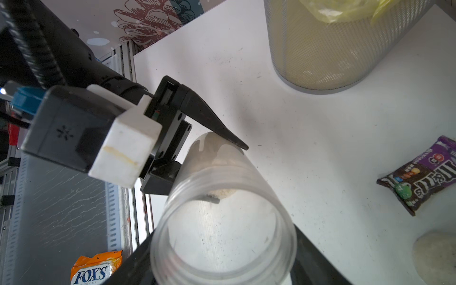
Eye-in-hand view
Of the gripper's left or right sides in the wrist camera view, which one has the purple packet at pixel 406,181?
right
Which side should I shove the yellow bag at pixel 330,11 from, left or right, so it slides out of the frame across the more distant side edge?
right
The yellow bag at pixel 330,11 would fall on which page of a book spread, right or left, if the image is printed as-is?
right
